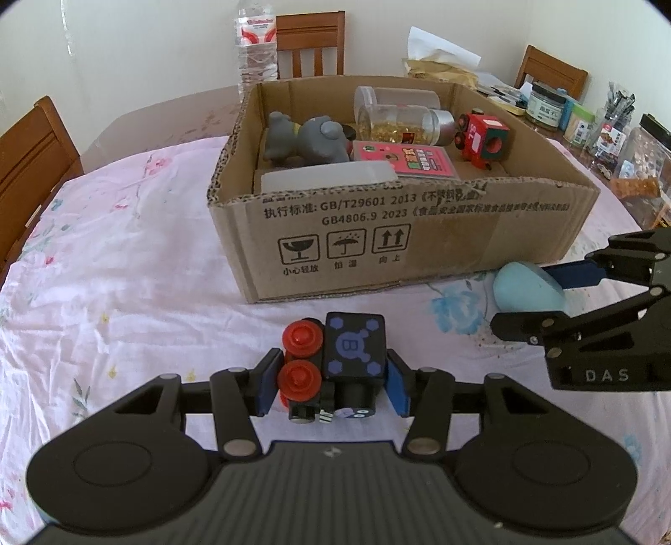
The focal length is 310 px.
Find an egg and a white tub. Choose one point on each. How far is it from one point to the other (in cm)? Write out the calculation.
Egg: pixel (526, 289), depth ≈ 16.7 cm
White tub: pixel (327, 178), depth ≈ 17.7 cm
Difference across the image ≈ 14.0 cm
Depth difference = 17.7 - 16.7 = 1.0 cm
Straight-line distance = √(difference across the image² + depth difference²) = √(14.0² + 1.0²) = 14.0 cm
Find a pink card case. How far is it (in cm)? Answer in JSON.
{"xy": [405, 159], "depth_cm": 24.0}
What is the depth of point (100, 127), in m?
0.943
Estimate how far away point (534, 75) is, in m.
0.963
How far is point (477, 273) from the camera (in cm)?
20.1
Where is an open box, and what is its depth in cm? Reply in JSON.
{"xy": [420, 235], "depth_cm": 16.0}
